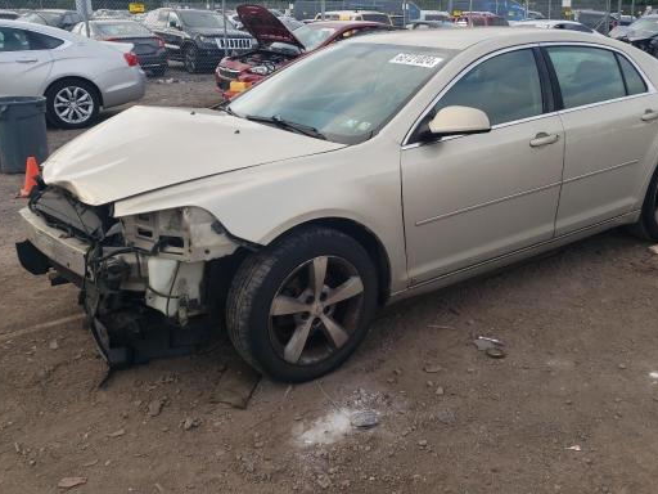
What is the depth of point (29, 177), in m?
4.020
